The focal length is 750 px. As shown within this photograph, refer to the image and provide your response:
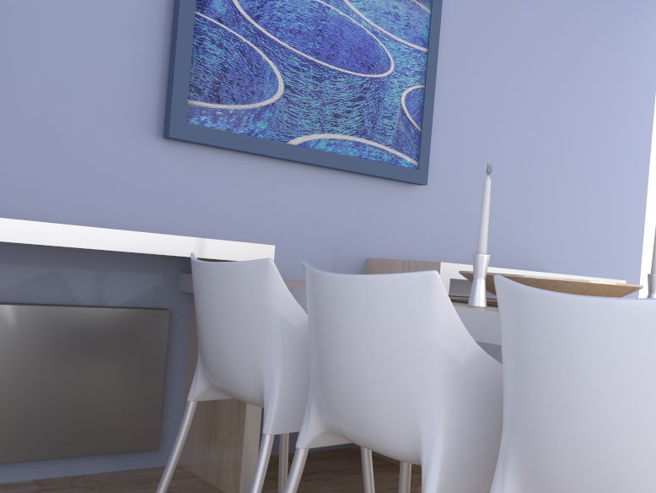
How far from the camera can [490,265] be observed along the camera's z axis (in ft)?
12.4

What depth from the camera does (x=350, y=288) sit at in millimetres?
1457

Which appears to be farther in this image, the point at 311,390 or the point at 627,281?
the point at 627,281

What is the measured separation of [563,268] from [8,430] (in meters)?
2.94

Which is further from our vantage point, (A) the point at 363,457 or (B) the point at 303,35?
(B) the point at 303,35

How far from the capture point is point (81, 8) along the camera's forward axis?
8.41 ft

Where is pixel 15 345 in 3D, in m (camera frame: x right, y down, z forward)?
(-0.98, 0.31, 2.38)

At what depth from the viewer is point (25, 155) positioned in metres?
2.47

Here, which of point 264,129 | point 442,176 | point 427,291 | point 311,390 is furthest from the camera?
point 442,176

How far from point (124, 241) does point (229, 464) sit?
842mm

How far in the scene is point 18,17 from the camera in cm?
245

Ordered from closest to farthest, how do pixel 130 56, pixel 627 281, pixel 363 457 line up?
pixel 363 457 < pixel 130 56 < pixel 627 281

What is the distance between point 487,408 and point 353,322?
1.01 feet

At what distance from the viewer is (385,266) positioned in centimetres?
320

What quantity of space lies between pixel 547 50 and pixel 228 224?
83.7 inches

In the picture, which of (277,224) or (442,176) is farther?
(442,176)

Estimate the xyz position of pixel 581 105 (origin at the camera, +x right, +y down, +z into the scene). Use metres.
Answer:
(1.42, -0.79, 4.17)

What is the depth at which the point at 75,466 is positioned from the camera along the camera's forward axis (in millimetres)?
2576

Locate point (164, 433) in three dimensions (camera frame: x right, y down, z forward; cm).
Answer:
(-60, 69, 276)

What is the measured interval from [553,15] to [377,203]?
1.59 m

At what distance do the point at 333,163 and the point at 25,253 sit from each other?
1235 mm

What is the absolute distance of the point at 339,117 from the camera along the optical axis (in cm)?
311

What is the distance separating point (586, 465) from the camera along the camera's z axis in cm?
105
